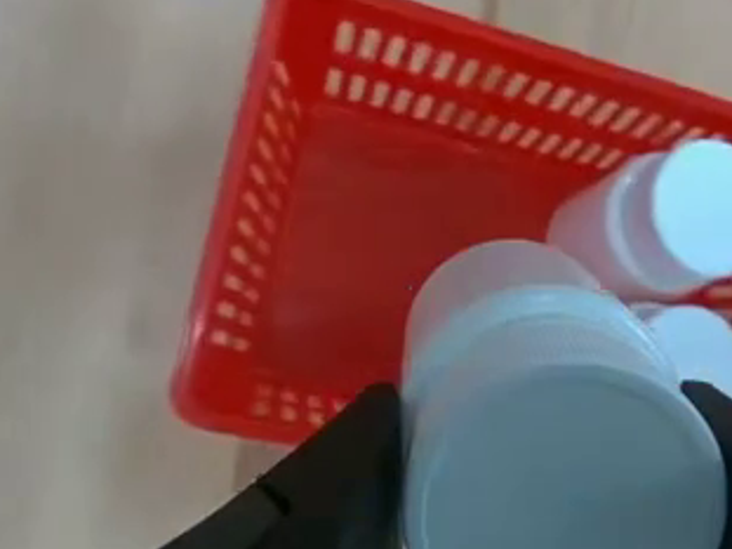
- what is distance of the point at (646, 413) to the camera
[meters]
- 0.077 m
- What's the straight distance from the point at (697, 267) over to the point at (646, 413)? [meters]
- 0.109 m
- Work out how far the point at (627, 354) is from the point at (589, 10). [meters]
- 0.212 m
